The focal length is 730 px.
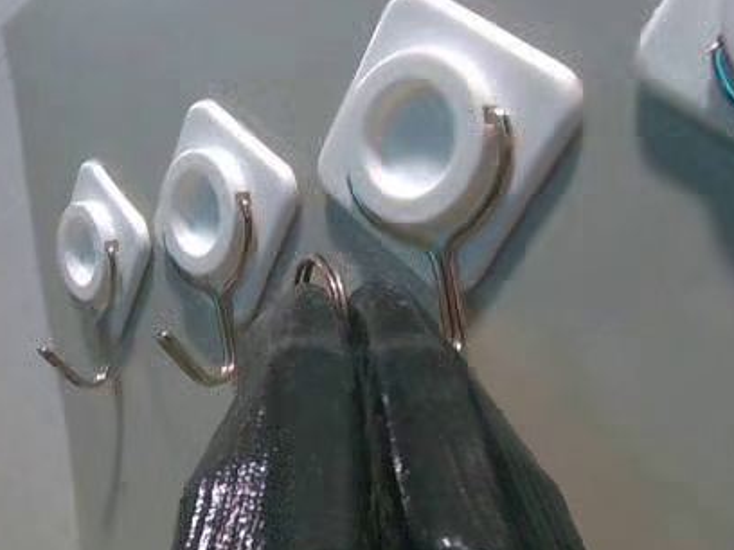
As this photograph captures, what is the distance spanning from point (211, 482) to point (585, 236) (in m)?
0.07

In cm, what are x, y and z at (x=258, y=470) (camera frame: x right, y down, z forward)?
(-0.9, 1.7, 6.2)

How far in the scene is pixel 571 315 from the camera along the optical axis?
11.3 centimetres

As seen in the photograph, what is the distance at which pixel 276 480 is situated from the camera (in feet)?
0.20

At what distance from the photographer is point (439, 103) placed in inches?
4.71

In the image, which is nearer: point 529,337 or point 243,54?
point 529,337

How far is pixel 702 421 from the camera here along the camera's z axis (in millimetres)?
101

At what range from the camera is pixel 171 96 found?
7.07 inches

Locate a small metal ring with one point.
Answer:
(324, 268)

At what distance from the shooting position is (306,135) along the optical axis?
0.486ft

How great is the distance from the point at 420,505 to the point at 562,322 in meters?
0.06

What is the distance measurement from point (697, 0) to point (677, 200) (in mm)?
25

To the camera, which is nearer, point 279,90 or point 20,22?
point 279,90

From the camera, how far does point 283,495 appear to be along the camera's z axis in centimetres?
6.0

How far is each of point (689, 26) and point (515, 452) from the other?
6.1cm

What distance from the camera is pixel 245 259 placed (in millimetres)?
159

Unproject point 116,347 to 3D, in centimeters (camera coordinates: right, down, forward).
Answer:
(-7.4, 2.1, 20.8)

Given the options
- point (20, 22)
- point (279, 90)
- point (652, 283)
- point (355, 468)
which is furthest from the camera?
point (20, 22)
